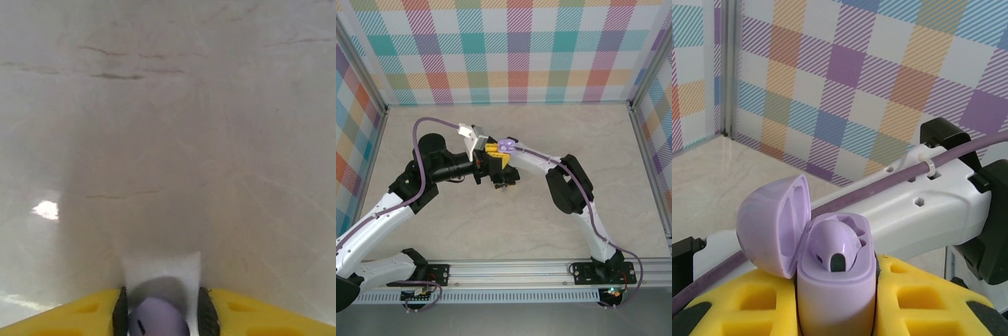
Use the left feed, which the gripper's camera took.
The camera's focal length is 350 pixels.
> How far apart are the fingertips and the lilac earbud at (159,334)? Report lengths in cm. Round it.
1 cm
